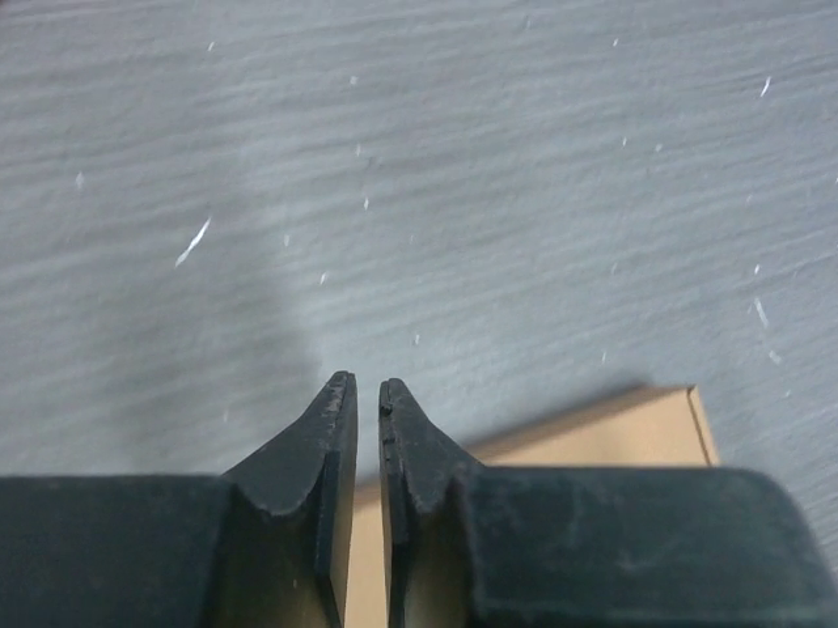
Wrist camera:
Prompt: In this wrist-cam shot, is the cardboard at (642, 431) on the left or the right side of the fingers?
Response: right

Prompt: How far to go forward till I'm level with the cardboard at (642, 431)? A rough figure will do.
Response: 0.05 m

